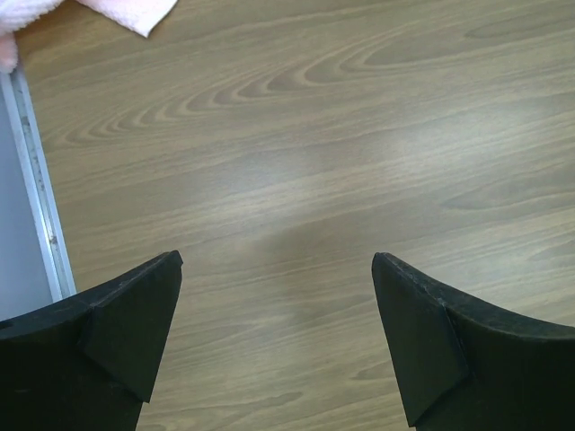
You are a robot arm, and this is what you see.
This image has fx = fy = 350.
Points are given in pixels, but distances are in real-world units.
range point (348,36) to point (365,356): 0.297 metres
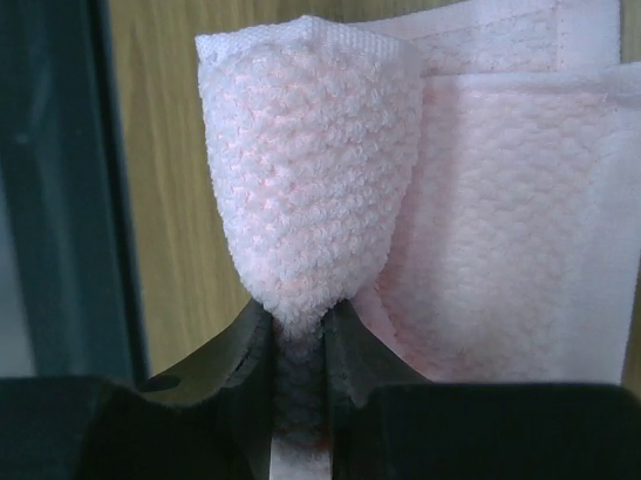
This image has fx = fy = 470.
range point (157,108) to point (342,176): 0.115 metres
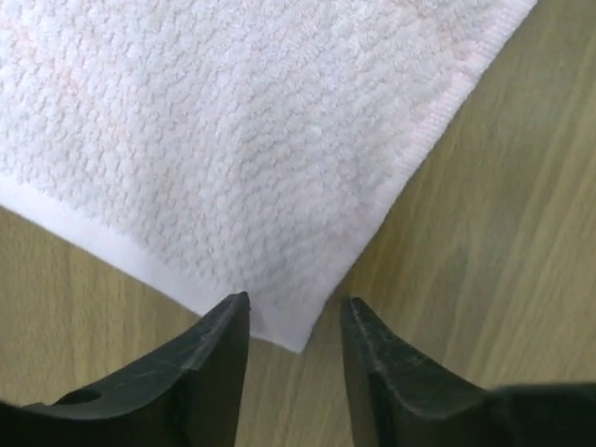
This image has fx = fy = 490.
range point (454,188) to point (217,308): 0.073 metres
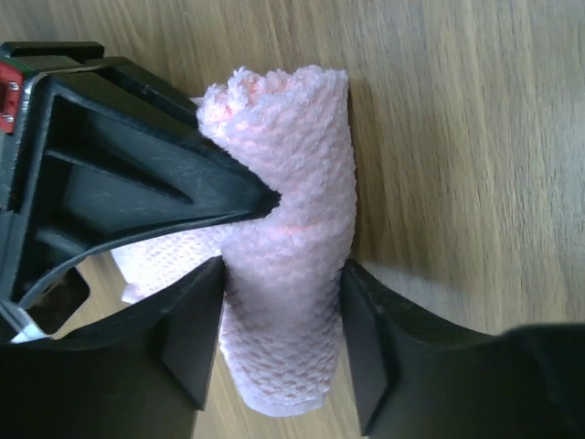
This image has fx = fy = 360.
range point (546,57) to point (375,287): 0.088 metres
